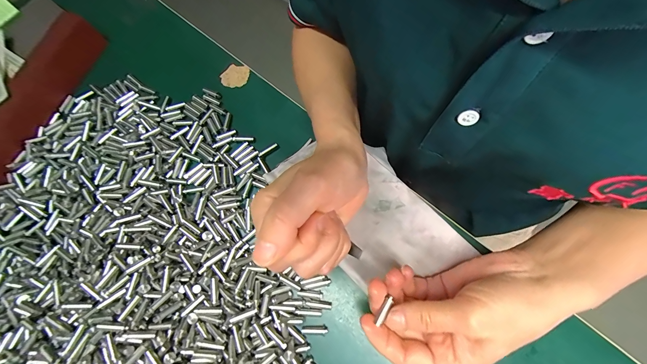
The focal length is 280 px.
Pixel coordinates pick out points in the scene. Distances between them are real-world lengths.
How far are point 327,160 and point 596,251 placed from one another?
19.5 cm

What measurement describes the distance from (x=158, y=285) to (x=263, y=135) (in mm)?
158

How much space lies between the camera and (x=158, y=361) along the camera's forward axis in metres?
0.203

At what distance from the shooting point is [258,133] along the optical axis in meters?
0.281

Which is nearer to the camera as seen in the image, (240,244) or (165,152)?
(240,244)

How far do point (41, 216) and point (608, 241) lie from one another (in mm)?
471

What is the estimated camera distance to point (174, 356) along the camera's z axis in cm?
21.0

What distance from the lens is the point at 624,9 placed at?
0.305ft

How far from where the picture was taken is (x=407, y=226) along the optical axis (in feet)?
0.806

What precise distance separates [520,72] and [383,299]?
0.152m

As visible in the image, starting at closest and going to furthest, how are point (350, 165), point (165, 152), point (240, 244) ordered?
point (350, 165) → point (240, 244) → point (165, 152)

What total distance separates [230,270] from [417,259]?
0.510 feet

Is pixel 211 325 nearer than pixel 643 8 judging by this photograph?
No

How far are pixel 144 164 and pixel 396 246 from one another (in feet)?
0.813

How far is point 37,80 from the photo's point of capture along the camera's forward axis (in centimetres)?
29.4

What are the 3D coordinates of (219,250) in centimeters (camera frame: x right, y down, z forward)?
(-8.7, 5.8, 23.6)

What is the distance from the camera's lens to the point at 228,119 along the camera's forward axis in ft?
0.937

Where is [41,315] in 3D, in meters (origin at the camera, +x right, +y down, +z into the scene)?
(-0.223, 0.105, 0.224)

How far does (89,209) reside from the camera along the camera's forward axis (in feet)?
0.858

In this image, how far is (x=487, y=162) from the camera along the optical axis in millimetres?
179

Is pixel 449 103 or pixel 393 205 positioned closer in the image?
pixel 449 103

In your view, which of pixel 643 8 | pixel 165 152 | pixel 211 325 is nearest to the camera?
pixel 643 8

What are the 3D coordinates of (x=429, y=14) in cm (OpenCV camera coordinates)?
(5.4, -8.5, 14.4)
